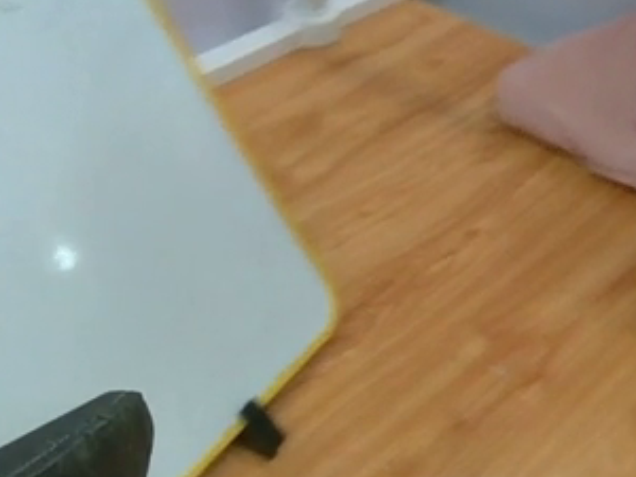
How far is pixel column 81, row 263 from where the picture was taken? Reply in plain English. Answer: Pixel column 81, row 263 is at a depth of 47.2 centimetres.
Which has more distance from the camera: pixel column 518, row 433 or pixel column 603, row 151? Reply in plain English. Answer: Of pixel column 603, row 151 and pixel column 518, row 433, the camera is farther from pixel column 603, row 151.
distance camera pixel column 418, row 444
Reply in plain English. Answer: The depth at pixel column 418, row 444 is 52.9 centimetres.
